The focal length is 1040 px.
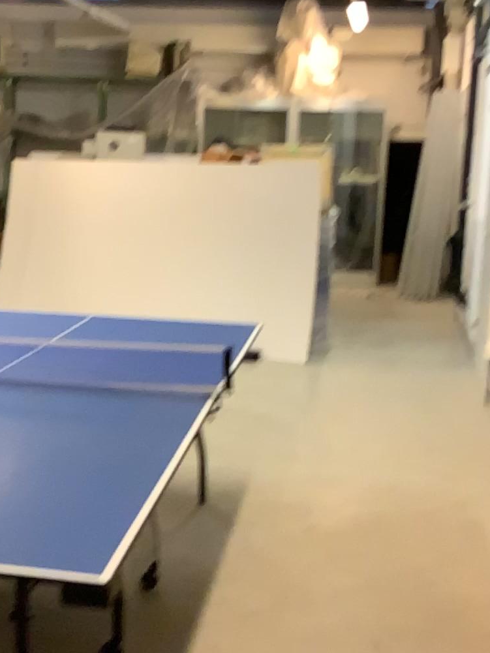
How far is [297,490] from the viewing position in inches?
184

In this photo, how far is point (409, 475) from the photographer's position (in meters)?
4.98

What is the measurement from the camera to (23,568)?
1958mm

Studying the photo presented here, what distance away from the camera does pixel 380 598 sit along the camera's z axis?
143 inches

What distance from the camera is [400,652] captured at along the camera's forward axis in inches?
128

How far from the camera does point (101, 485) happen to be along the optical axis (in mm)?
2344

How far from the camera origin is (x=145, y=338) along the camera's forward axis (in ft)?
11.1

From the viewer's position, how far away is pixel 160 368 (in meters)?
3.13

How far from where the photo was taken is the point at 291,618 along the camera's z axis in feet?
11.3
